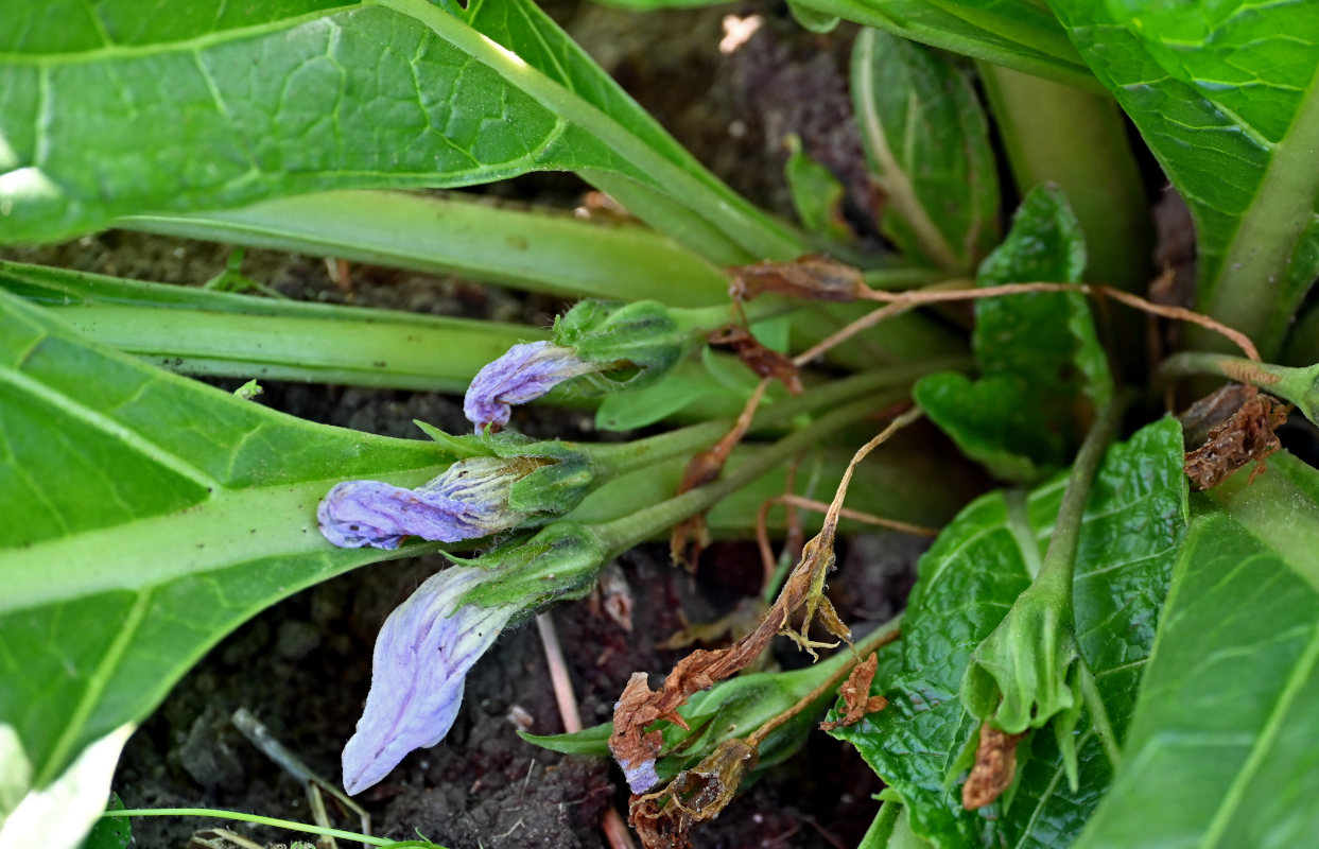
Give me the range from the camera to the thick green stem located at (462, 244). I need it in inches. Just the number.
8.1
What's the z-distance of the purple flower located at (419, 673) from the camera, in inches? Just the number.
6.4
Now find how far the purple flower located at (419, 673) is from the dried plant stem located at (1014, 290). I need it in inches. Just the number.
3.4
From this vantage point, how far off is the dried plant stem located at (1014, 290), in inches? Just the number.
7.8
